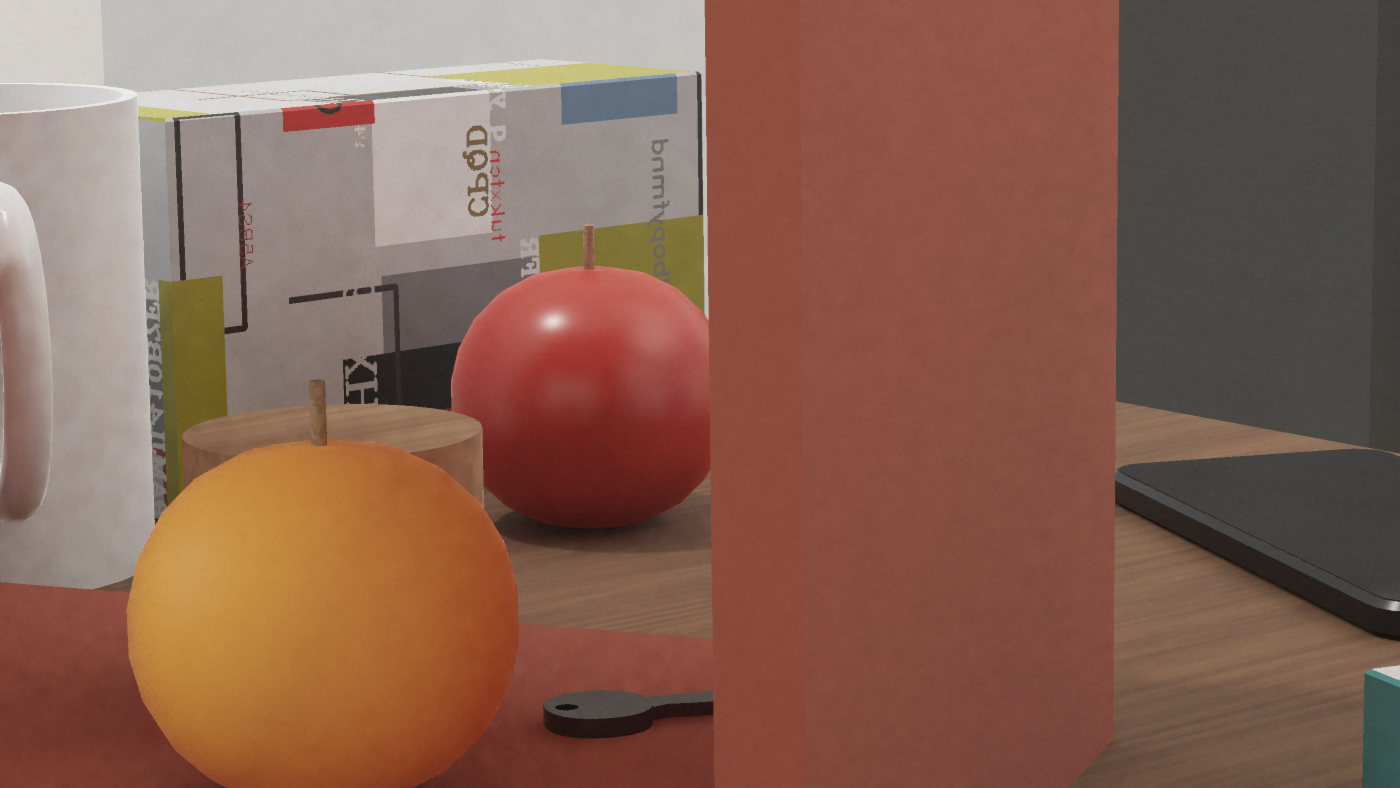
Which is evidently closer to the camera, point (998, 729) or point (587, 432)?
point (998, 729)

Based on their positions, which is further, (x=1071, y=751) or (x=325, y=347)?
(x=325, y=347)

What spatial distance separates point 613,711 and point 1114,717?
106 mm

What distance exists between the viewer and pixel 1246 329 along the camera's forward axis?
8.272 feet

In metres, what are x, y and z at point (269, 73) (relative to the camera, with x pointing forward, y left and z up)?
(3.773, 0.469, 0.349)

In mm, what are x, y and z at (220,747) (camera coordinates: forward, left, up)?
(525, 73, -54)

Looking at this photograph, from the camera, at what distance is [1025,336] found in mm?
554

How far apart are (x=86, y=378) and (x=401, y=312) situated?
0.12m

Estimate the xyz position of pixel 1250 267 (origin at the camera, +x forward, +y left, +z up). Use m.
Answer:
(2.511, -0.399, 0.092)

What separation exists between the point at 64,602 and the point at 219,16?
3083 mm

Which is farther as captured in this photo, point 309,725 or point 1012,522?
point 1012,522

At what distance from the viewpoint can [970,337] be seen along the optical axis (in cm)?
52.4

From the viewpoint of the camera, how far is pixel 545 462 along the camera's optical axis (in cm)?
77.9

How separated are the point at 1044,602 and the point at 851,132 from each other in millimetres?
134

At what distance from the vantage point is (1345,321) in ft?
8.02

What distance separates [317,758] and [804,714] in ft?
0.32

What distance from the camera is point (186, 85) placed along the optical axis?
3684 millimetres

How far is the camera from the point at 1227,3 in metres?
2.50

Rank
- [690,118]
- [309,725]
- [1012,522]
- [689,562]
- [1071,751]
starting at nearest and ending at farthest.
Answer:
[309,725], [1012,522], [1071,751], [689,562], [690,118]

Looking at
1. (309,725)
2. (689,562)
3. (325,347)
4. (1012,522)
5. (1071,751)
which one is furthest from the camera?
(325,347)

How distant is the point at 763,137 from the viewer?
0.45 m

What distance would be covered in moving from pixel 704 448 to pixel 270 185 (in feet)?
0.40

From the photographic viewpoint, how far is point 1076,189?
0.58 meters
